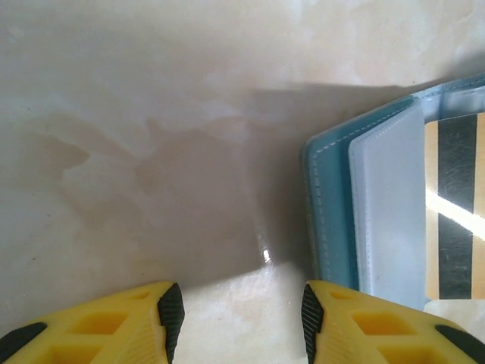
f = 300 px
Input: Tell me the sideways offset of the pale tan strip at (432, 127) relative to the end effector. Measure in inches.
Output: Lining my fingers up with the pale tan strip at (432, 127) takes a sideways move of 2.8 in right.
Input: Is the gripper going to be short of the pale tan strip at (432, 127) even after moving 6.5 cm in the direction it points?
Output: no
